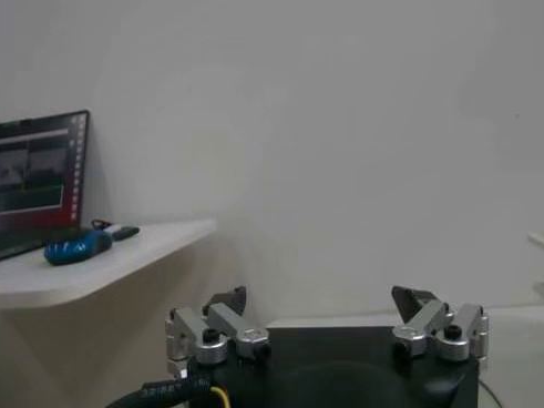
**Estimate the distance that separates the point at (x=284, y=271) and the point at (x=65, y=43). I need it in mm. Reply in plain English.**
The point at (x=284, y=271) and the point at (x=65, y=43) are 613 mm apart.

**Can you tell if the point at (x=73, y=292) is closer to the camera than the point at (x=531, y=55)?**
yes

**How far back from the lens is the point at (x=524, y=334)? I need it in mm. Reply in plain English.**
The distance from the camera to the point at (x=524, y=334) is 512 mm.

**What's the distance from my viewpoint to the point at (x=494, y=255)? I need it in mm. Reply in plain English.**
From the lens, the point at (x=494, y=255) is about 606 mm away.

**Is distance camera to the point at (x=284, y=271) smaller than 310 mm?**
no

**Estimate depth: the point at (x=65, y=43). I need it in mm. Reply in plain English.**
The distance from the camera to the point at (x=65, y=43) is 740 mm.

